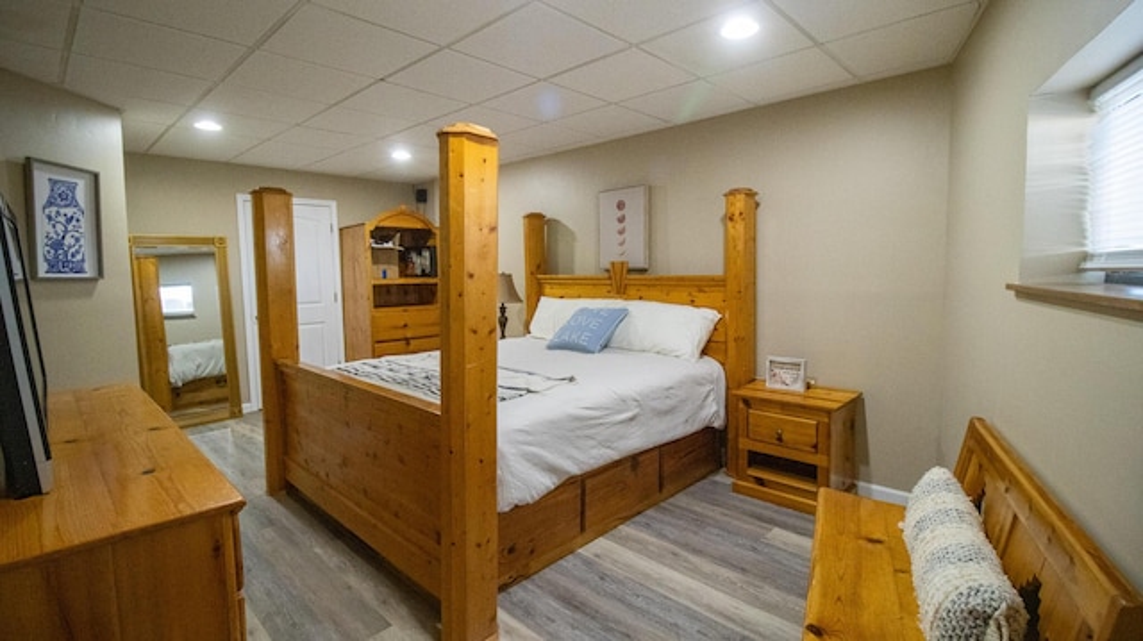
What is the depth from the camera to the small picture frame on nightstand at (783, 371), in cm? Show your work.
Opposite edges: (765, 374), (806, 374)
Actual size across the line of sight ≈ 24.4 cm
Size in the image = 806 - 765 = 41 px
Focal length ≈ 530 px
Distance = focal length × actual size / size in the image = 530 × 24.4 / 41 = 315.4 cm
